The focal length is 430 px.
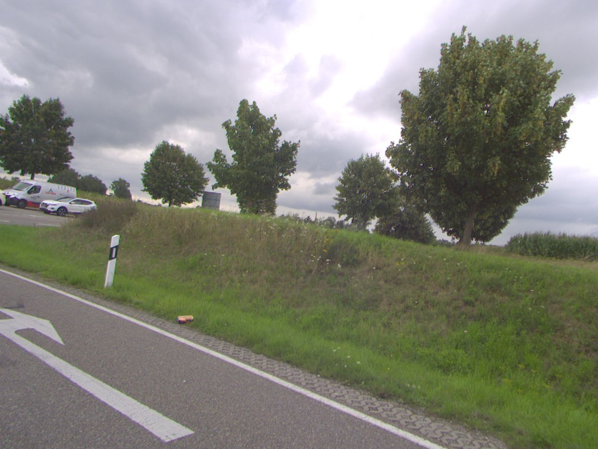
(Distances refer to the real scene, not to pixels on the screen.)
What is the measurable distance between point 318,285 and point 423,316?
8.52 feet

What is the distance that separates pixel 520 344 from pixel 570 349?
25.1 inches

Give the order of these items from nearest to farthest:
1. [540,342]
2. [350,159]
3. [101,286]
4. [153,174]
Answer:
[540,342]
[101,286]
[350,159]
[153,174]

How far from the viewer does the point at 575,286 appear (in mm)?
6551

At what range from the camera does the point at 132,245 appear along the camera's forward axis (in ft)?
45.0

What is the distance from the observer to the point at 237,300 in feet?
29.5

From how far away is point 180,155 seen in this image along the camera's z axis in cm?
6346

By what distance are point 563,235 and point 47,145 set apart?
49.4 meters

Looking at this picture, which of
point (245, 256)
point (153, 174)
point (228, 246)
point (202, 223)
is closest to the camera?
point (245, 256)

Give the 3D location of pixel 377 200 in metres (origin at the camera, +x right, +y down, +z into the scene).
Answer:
(7.88, -2.34, 42.28)

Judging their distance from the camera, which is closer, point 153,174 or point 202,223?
point 202,223

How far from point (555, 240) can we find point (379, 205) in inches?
784

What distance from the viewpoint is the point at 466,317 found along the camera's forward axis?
22.0 feet

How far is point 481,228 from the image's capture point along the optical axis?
34196mm

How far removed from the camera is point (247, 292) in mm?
9395

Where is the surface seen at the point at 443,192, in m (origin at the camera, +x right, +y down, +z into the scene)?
(5.87, -1.24, 16.89)

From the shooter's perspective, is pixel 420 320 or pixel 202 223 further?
pixel 202 223

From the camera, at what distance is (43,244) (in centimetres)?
1488

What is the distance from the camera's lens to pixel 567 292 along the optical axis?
6453 mm

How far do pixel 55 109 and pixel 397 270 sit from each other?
5155cm

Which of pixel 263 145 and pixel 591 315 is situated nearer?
pixel 591 315

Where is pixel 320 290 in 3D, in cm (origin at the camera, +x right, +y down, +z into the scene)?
(46, 131, 877)

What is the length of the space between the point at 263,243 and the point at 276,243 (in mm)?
481
